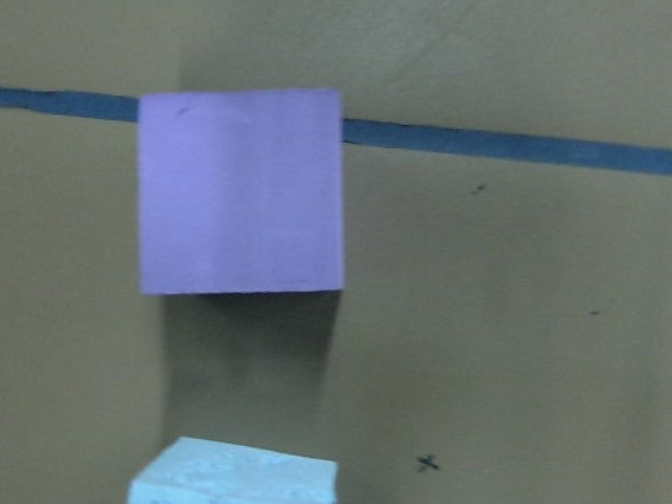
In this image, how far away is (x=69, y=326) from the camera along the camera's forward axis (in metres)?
0.247

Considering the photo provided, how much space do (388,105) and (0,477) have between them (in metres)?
0.209

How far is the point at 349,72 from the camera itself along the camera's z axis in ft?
0.820

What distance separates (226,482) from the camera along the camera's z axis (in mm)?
199

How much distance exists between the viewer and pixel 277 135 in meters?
0.188

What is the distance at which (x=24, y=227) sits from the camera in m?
0.249

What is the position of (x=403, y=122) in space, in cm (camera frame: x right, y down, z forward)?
(2.6, -5.0, 24.9)

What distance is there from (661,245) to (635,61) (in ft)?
0.236

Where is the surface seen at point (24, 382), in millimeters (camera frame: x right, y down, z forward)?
(-121, 51, 247)

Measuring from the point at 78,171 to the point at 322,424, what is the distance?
0.137 m

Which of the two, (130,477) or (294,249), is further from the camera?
(130,477)

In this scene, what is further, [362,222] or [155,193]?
[362,222]

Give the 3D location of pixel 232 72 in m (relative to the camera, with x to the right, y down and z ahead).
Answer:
(-0.041, -0.070, 0.250)

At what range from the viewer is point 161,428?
24.6 centimetres

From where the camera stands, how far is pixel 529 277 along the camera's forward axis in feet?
0.809

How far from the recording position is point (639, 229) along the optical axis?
0.247 meters

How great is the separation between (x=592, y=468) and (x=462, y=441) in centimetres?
5.1

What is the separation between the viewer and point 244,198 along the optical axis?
18.7cm

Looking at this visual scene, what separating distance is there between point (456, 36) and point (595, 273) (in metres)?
0.106

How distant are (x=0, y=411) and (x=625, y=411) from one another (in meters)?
0.241

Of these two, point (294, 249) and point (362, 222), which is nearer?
point (294, 249)
